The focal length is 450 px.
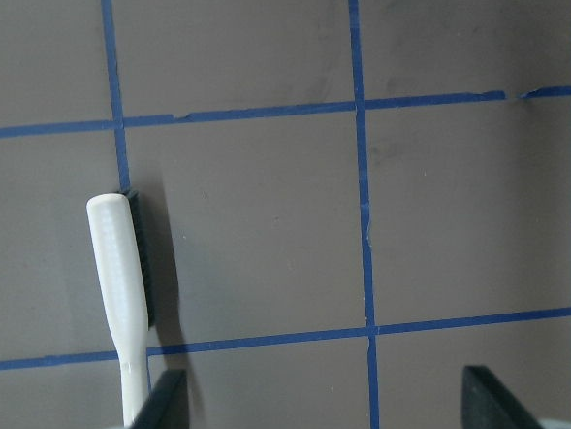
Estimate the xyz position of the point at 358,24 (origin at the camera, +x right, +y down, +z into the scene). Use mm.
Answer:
(73, -191, 448)

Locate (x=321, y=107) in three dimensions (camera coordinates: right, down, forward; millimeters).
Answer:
(37, -109, 456)

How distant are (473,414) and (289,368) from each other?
37.0 centimetres

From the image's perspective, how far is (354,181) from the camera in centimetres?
46.6

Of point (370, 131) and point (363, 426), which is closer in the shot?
point (370, 131)

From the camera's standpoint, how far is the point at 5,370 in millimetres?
476

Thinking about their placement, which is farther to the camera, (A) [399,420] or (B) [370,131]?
(A) [399,420]

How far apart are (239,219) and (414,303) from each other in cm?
20.8

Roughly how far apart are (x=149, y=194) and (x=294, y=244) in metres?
0.157

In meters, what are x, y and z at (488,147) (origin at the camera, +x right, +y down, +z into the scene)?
(0.213, -0.071, 0.467)

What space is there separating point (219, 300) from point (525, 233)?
33.7 cm

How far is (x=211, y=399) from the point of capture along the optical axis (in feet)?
1.600

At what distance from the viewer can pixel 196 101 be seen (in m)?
0.451

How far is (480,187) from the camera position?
1.548 ft

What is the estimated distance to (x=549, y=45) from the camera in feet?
1.499

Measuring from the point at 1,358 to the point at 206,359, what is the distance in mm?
214

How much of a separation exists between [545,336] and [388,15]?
0.387 meters

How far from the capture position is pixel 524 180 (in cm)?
47.3

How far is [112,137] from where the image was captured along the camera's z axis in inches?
17.78

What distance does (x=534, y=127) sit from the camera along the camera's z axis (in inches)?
18.36
